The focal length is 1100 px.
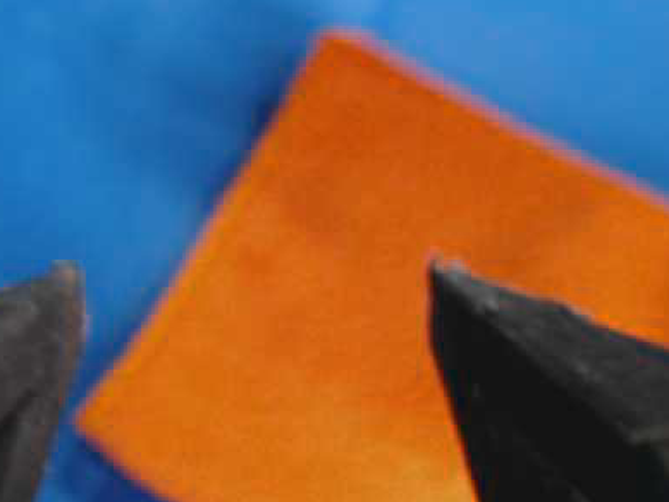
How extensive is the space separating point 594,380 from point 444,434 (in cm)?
19.5

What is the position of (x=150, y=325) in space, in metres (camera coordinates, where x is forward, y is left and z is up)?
(0.290, 0.049, -0.020)

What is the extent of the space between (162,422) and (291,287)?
0.054 meters

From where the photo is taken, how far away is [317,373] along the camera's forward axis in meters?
0.291

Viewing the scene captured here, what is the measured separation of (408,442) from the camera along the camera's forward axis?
28.5cm

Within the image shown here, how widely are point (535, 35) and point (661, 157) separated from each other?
0.192ft

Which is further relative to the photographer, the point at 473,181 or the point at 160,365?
the point at 473,181

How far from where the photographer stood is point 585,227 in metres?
0.331

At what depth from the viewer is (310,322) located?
299mm

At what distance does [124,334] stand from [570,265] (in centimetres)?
12.9

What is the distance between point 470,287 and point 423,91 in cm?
21.7

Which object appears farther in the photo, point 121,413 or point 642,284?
point 642,284

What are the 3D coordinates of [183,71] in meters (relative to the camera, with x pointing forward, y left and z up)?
(0.339, 0.047, 0.056)

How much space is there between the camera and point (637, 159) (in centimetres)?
35.2

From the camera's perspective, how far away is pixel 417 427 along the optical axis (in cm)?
28.8

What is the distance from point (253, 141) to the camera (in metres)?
0.329

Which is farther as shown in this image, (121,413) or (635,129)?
(635,129)

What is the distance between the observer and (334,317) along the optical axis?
0.301 m

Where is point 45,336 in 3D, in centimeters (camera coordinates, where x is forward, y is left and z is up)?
(12.8, 3.4, -1.0)

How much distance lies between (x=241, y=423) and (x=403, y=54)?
0.142 m

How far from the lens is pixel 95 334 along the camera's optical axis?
0.938 feet
